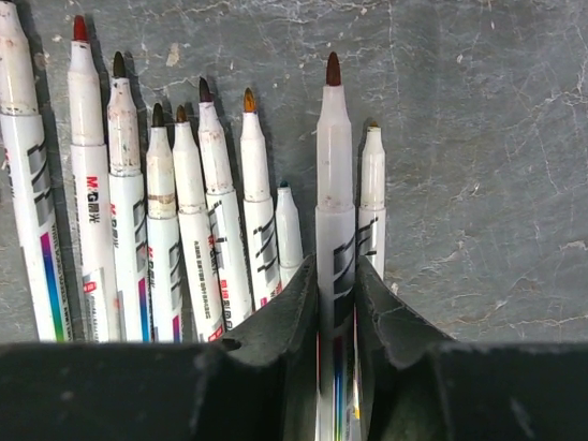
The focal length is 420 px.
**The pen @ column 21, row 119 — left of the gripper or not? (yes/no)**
yes

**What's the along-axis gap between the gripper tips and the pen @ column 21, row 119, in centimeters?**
1.7 cm

